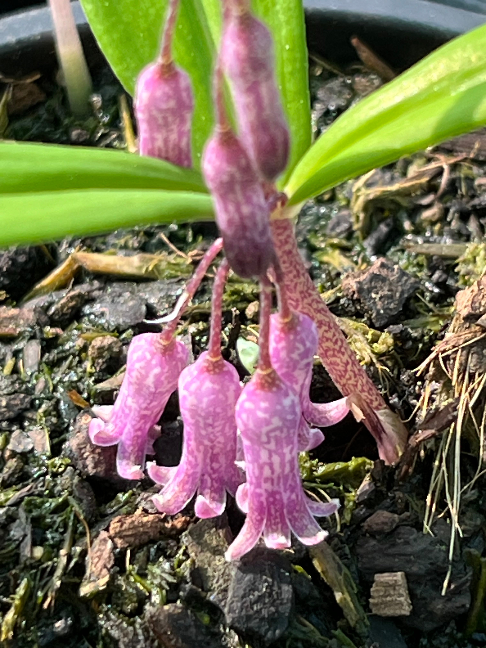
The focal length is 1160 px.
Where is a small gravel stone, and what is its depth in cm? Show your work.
Location: (260, 595)
Edges: (256, 637), (265, 548)
Apparent span = √((265 - 256)² + (637 - 548)²) = 89 px
True span ≈ 1.4 cm
Depth = focal length · true span / apparent span = 1160 · 1.4 / 89 = 18.2 cm
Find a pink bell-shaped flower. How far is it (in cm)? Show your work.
Location: (205, 426)
Edges: (197, 514), (226, 259)
Apparent span = √((226 - 197)² + (514 - 259)²) = 257 px
True span ≈ 3.7 cm
Depth = focal length · true span / apparent span = 1160 · 3.7 / 257 = 16.7 cm
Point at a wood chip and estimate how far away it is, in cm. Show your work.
Location: (144, 529)
Edges: (109, 533), (188, 523)
Apparent span = √((188 - 109)² + (533 - 523)²) = 80 px
True span ≈ 1.3 cm
Depth = focal length · true span / apparent span = 1160 · 1.3 / 80 = 18.9 cm
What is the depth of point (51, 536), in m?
0.198
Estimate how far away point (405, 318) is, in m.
0.220
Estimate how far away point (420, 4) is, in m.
0.255
